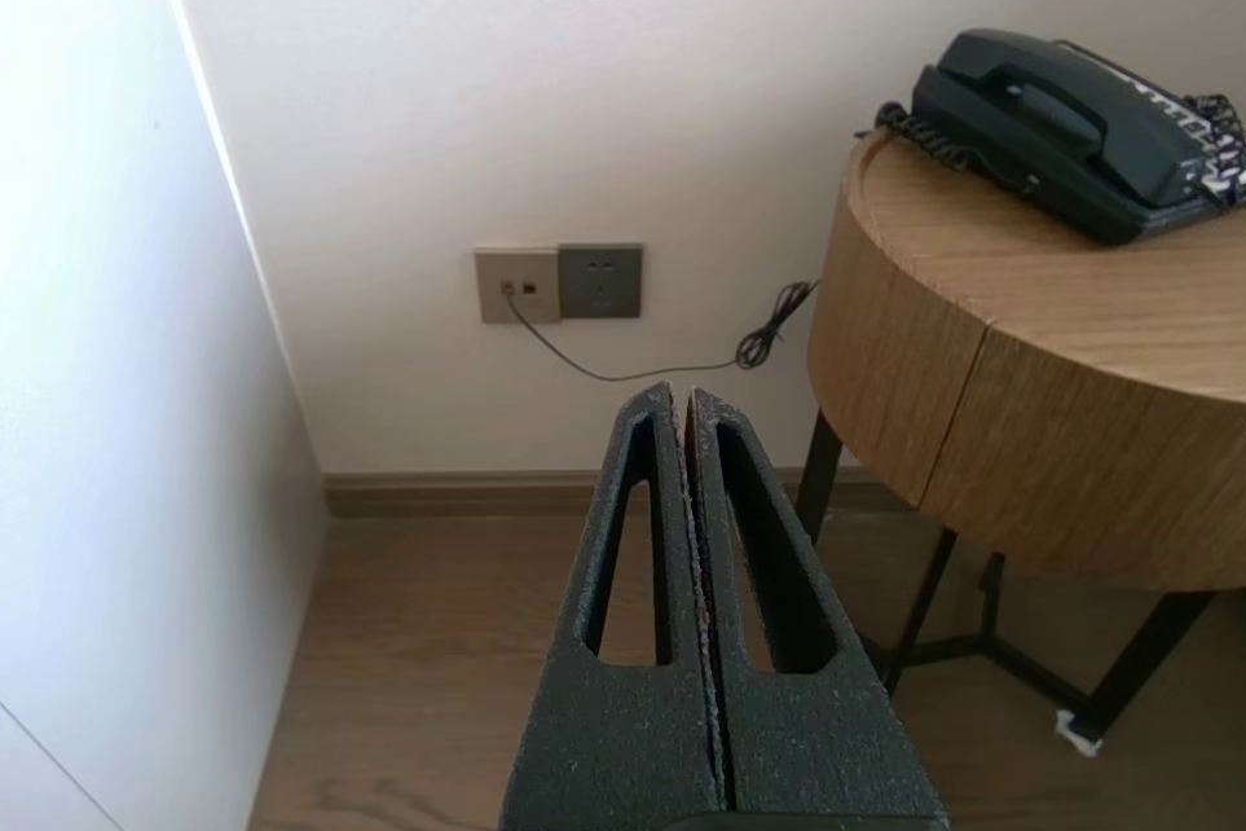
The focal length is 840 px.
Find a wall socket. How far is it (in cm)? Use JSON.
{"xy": [522, 269], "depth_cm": 85.0}
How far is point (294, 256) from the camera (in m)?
0.801
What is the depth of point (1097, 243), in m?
0.566
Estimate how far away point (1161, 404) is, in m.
0.455
